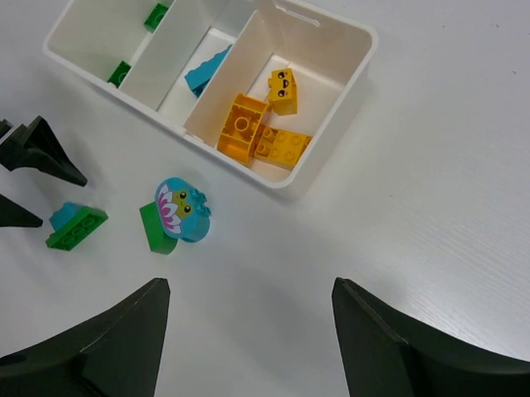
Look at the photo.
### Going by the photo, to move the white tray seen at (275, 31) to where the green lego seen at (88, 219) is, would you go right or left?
left

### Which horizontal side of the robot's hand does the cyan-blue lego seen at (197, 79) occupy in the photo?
left

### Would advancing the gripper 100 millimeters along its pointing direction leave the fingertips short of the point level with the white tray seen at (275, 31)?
yep

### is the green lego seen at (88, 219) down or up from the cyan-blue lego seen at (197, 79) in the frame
down

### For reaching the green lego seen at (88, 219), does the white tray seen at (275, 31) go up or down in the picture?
down

